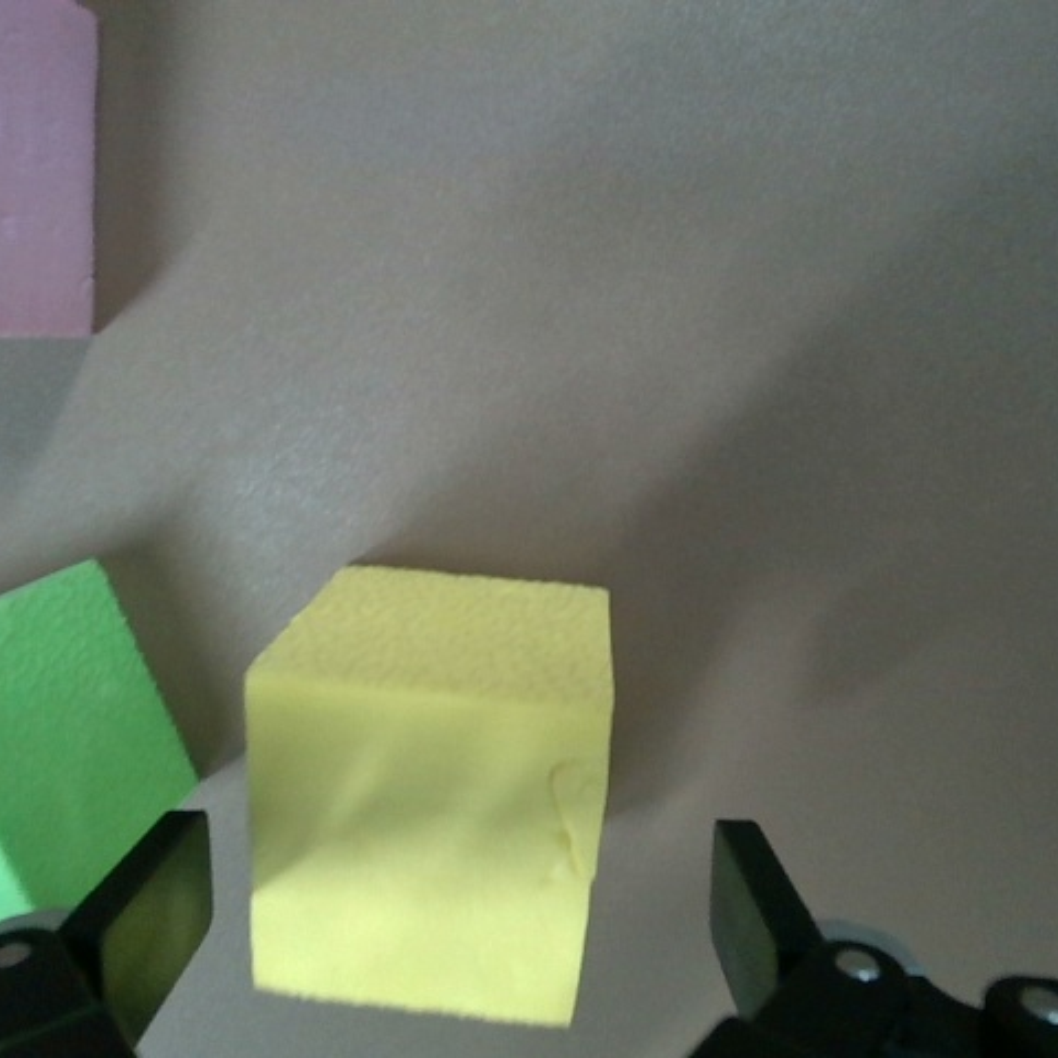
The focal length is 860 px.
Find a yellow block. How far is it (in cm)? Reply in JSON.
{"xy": [428, 706], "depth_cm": 13.7}
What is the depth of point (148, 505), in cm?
19.5
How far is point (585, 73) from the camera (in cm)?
16.6
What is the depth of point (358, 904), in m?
0.147
